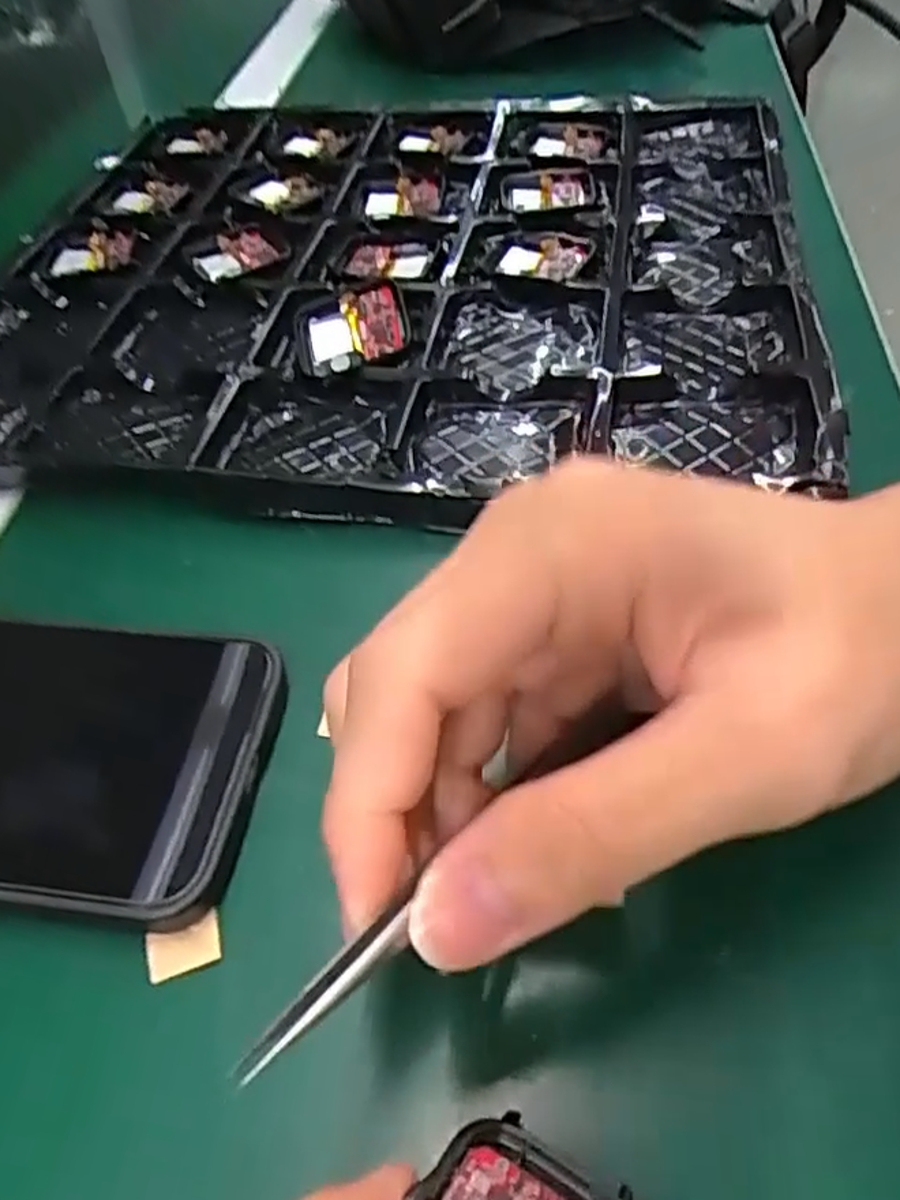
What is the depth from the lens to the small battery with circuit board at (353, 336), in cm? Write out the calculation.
Edge pixels: (298, 344), (407, 315)
Real span across the line of sight ~ 4.2 cm
Apparent span = sqrt((407 - 298)**2 + (344 - 315)**2) = 113 px
Focal length ~ 900 px
Depth = focal length * real span / apparent span = 900 * 4.2 / 113 = 33.5 cm
